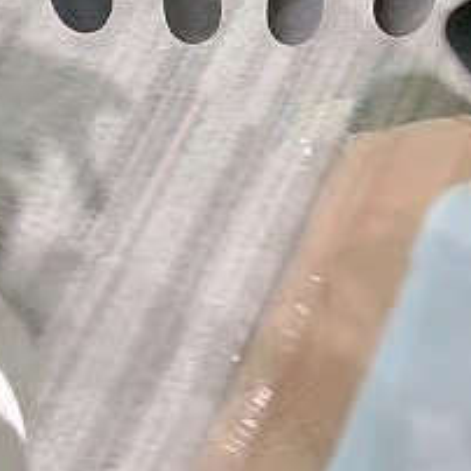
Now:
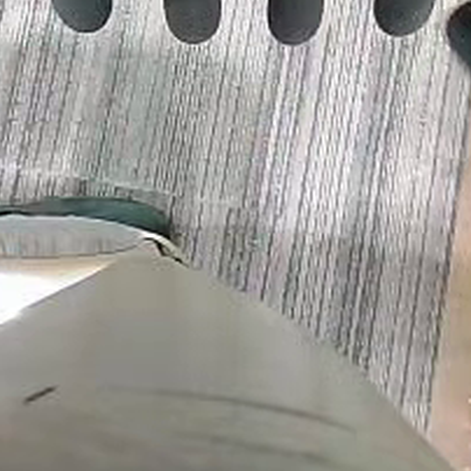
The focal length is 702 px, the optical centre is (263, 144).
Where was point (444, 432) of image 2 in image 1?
out of view
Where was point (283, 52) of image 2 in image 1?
[156, 104]
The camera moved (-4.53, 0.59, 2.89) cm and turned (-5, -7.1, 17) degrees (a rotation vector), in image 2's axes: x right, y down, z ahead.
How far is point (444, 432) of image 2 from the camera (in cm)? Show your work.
Match in image 1: out of view, so can't triangulate
Estimated depth ≈ 54.0 cm
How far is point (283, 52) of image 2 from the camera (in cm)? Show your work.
Match in image 1: (156, 104)
Lens distortion: small
With the camera's turn undone = (156, 104) rotated by (5, 7.1, -17) degrees = (226, 64)
Disparity in x = 226 − 283 = -57 px
Pixels from centre = 226 − 263 = -37 px
Depth = (focal length × move right − pixels from centre × move ahead) ÷ disparity = (702 × (-4.53) − (-37) × 2.89) ÷ (-57) = (-3180.06 − (-106.93)) ÷ (-57) = -3073.13 ÷ (-57) = 53.9 cm
